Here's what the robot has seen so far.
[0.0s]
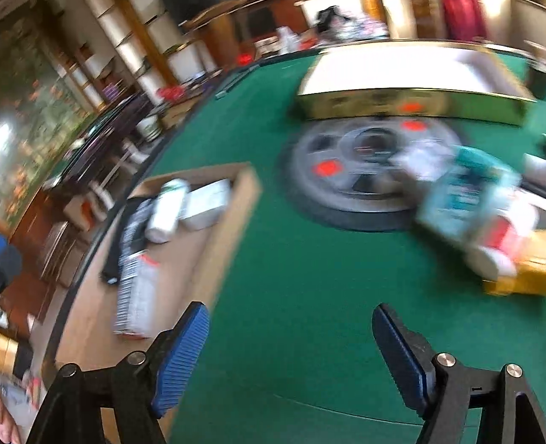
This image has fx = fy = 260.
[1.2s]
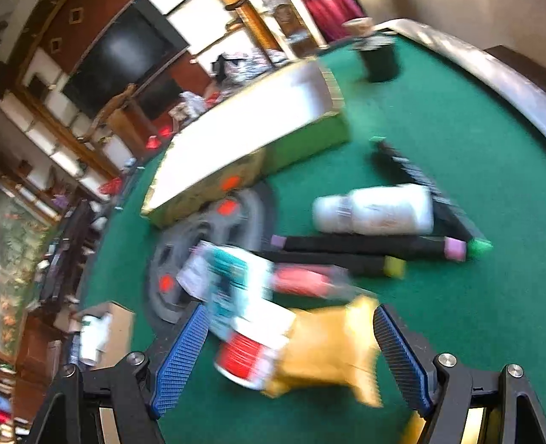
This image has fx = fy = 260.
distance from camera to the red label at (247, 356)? 145mm
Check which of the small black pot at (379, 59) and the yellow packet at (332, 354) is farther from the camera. The small black pot
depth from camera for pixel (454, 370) 56mm
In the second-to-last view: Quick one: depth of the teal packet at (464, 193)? 156mm
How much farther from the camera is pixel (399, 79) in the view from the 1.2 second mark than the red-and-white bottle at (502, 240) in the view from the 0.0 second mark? 167mm
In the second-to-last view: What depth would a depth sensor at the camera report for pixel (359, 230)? 213mm
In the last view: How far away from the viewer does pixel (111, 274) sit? 429mm
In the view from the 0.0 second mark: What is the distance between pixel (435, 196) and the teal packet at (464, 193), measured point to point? 24mm
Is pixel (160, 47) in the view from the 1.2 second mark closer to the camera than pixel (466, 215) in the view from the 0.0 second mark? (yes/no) No
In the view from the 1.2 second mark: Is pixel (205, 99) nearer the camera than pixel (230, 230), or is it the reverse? Pixel (230, 230)
